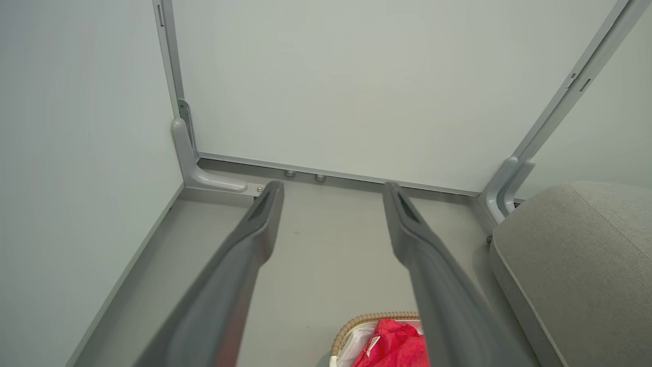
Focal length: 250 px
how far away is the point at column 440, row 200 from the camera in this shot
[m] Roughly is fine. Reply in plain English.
The point at column 440, row 200 sits 0.82m from the camera.
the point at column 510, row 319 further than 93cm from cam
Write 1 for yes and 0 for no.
0
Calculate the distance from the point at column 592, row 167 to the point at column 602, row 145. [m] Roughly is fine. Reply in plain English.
Measured in 3D, the distance from the point at column 592, row 167 to the point at column 602, row 145 is 0.09m.
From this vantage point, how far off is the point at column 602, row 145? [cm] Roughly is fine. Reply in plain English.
Seen from the camera, the point at column 602, row 145 lies at a depth of 68cm.
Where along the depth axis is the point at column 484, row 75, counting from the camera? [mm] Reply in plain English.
In camera coordinates, the point at column 484, row 75 has a depth of 566mm.
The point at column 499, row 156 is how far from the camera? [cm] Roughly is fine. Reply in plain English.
The z-distance from the camera to the point at column 499, row 156 is 71cm.
